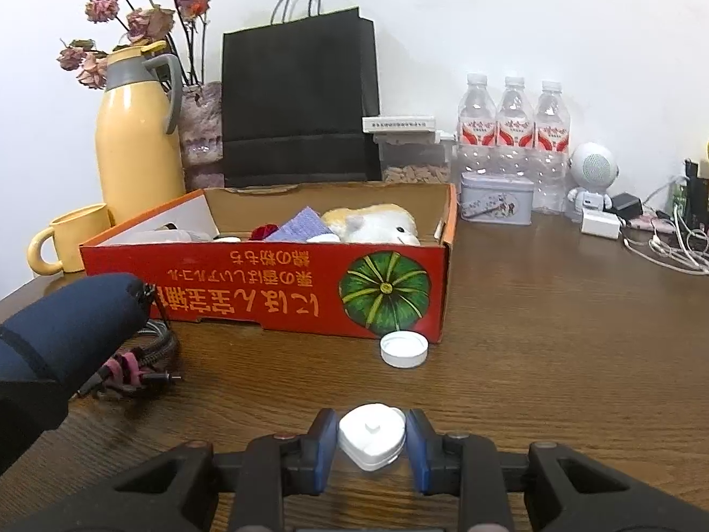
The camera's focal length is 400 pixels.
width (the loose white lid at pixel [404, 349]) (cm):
3.0
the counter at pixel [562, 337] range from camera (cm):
27.3
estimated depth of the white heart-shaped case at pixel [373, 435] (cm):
13.6
